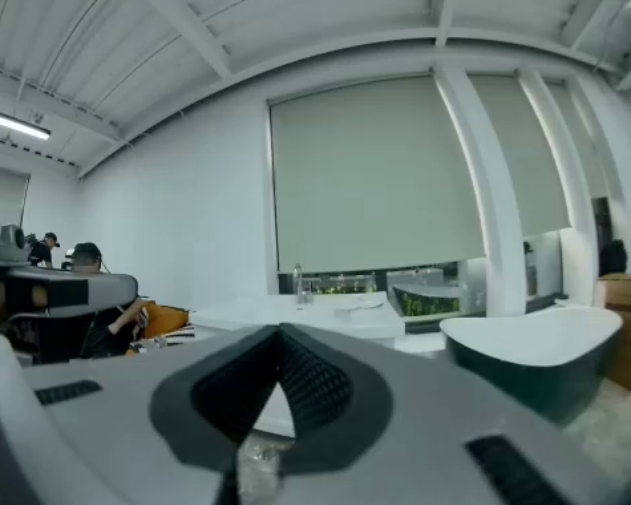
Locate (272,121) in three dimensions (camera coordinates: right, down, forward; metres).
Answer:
(-0.350, -1.157, 1.507)

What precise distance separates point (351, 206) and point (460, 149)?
37.90 inches

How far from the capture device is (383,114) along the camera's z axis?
1.347 m

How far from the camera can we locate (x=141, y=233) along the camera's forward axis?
1.595 m

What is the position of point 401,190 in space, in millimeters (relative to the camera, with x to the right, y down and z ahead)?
(620, -419, 1343)

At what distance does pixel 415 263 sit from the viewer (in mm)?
1338

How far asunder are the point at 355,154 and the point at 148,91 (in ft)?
7.129

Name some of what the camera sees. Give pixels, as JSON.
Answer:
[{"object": "dark tub", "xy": [532, 346]}]

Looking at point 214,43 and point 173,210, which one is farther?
point 173,210

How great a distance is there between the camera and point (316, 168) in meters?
1.446

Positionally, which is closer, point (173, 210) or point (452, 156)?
point (452, 156)

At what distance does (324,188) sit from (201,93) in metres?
1.498

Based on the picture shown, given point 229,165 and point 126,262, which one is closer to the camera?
point 229,165

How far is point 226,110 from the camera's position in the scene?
1.409 metres

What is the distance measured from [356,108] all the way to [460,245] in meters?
1.295

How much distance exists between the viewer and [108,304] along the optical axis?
11.2 centimetres

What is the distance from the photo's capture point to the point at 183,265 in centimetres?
147.6

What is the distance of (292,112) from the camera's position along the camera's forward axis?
1474 millimetres
